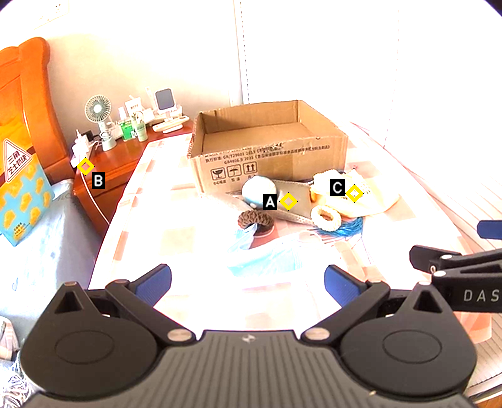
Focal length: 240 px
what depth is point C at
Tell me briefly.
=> The depth of point C is 31.9 centimeters.
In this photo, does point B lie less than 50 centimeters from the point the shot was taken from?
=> No
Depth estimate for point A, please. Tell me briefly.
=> Point A appears at a camera distance of 31.9 centimeters.
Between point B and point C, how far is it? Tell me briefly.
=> The distance separating point C and point B is roughly 79.7 centimeters.
